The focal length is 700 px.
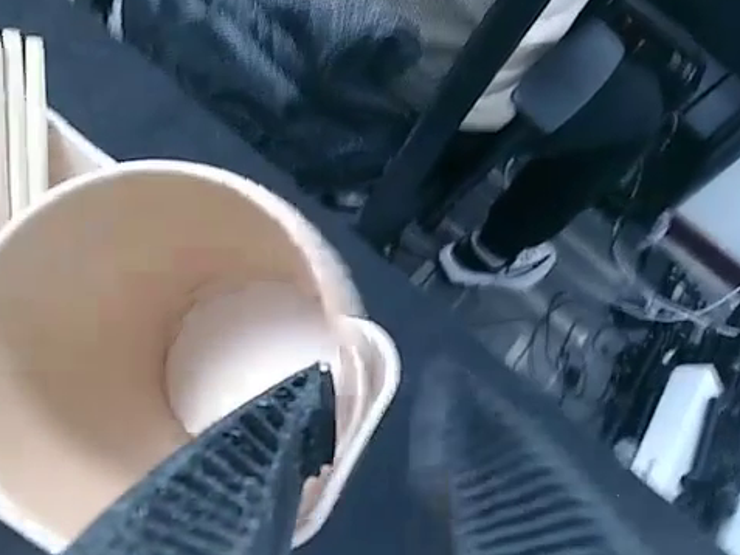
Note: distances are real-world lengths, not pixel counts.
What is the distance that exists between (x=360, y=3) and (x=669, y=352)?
838 mm

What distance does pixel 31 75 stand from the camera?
0.674ft

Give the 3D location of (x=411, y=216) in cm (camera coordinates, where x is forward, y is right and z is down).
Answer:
(73.1, 4.4, -6.4)

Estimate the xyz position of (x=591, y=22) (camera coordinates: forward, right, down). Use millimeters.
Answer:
(820, 261, -301)

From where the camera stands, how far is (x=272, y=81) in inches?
26.33

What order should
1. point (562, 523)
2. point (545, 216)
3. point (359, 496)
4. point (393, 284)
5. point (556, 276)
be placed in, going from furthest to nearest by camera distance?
1. point (556, 276)
2. point (545, 216)
3. point (393, 284)
4. point (359, 496)
5. point (562, 523)

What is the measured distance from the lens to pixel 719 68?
117.1cm

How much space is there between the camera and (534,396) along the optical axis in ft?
1.344

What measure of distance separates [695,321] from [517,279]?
31.1 cm

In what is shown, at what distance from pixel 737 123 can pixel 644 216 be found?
9.18 inches

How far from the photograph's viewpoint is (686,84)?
3.949ft

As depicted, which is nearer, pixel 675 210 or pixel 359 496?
pixel 359 496

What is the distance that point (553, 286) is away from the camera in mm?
1287

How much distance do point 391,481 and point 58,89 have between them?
29.3 cm

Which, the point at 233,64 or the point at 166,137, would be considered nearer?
the point at 166,137

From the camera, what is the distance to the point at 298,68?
665 mm

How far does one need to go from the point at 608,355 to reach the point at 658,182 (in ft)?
1.183

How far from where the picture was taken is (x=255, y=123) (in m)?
0.694

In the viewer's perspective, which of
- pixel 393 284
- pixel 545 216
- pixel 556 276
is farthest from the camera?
pixel 556 276

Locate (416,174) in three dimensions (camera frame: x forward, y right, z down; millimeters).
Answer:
(687, 46, -101)

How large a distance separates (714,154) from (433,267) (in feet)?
1.797

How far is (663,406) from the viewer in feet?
3.525

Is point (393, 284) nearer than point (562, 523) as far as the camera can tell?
No
